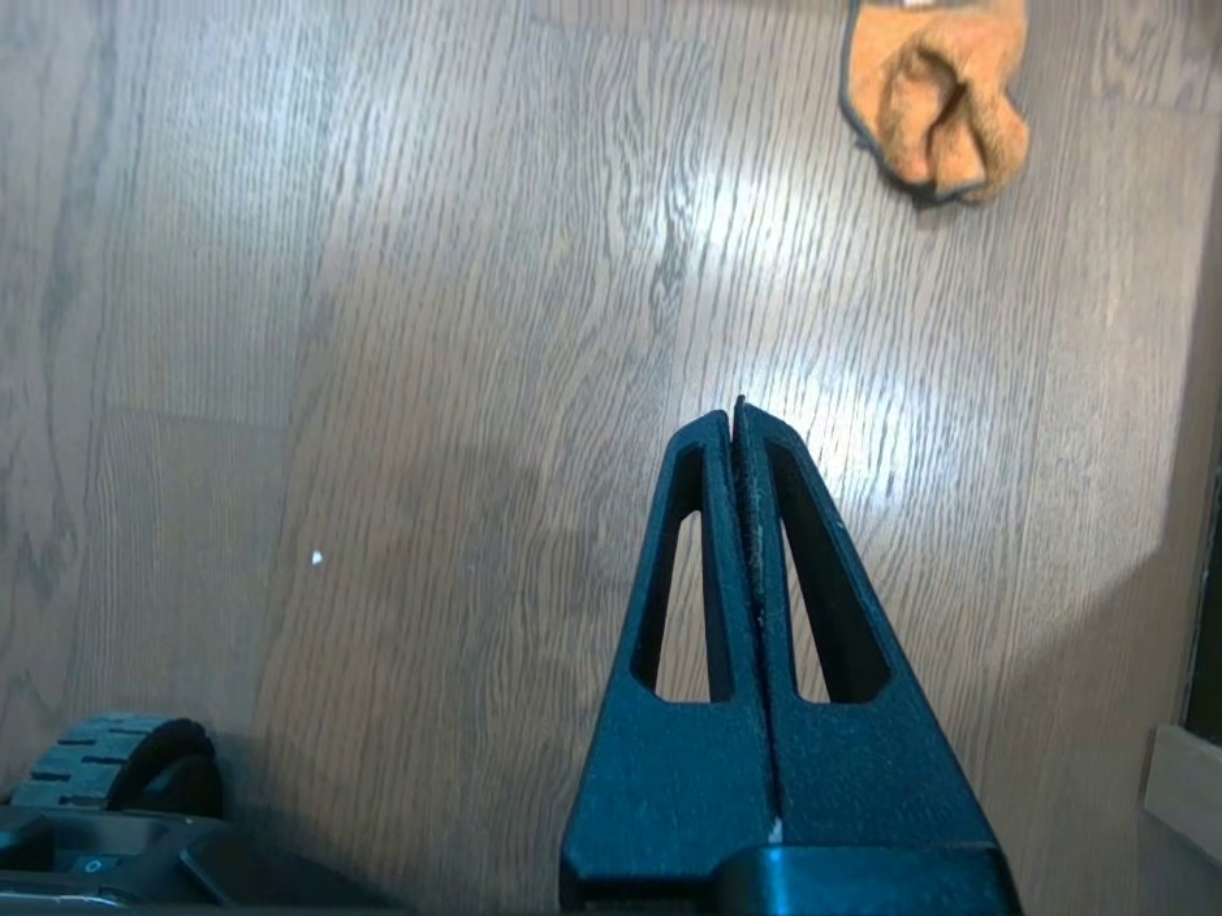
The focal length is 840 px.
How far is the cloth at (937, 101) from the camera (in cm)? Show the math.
Actual size ≈ 11.1 cm
Edges: (841, 101), (1013, 101)
Size in pixels = 1013 − 841 = 172 px
Distance = focal length × actual size / size in pixels = 840 × 11.1 / 172 = 54.2 cm
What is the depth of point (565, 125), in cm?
57.3
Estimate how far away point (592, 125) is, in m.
0.573
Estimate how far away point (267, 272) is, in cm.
57.3
